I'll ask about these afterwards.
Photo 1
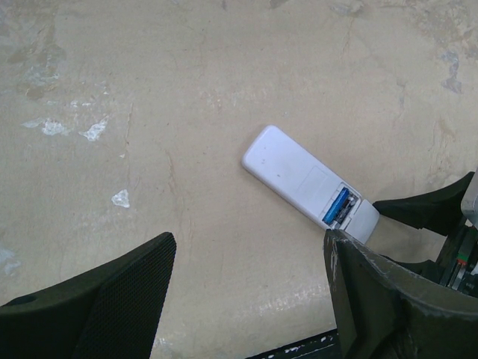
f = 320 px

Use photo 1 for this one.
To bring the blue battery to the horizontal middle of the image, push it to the left.
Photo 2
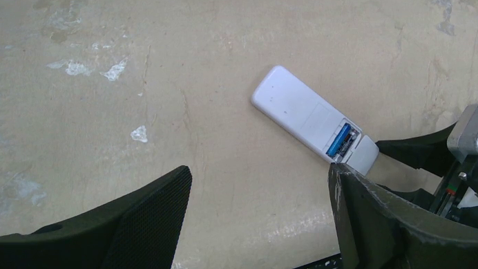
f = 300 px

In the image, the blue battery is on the right.
